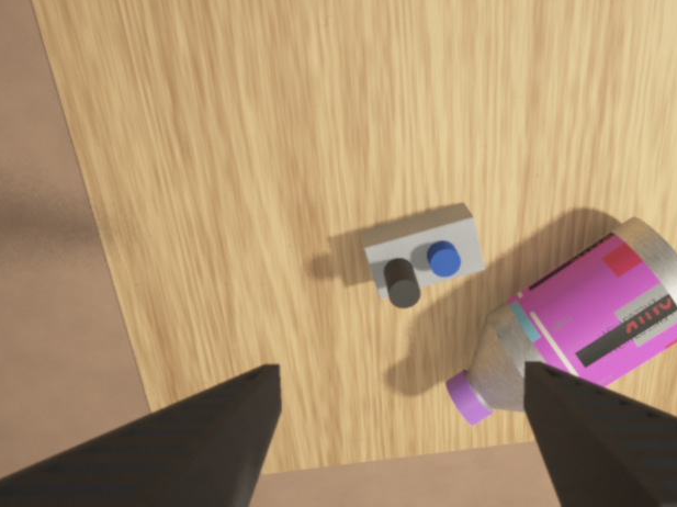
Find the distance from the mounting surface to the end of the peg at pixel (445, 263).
Around 0.4 inches
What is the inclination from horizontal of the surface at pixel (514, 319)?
Around 79 deg
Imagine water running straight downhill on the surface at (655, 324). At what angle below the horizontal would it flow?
Around 6 deg
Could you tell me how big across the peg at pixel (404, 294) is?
Around 0.7 inches
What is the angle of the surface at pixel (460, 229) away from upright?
Around 90 deg
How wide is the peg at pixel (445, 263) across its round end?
Around 0.7 inches
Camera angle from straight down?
Around 25 deg
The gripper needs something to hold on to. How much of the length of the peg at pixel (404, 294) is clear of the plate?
Around 1.0 inches
